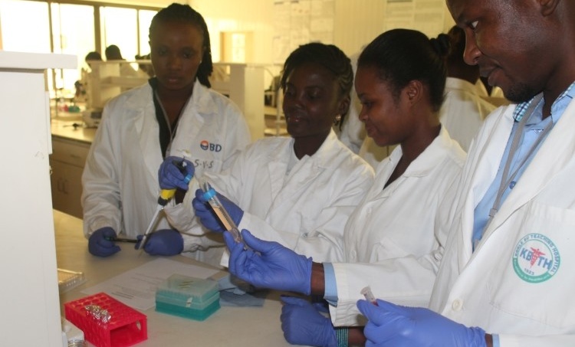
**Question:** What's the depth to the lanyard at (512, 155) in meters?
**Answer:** about 1.27 m

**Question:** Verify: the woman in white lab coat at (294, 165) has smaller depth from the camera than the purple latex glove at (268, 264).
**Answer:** nope

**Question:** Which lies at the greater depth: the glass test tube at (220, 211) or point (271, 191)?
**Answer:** point (271, 191)

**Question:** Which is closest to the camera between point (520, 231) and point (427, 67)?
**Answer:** point (520, 231)

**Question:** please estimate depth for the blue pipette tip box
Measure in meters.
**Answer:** about 1.43 m

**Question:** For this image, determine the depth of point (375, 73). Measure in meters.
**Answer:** about 1.51 m

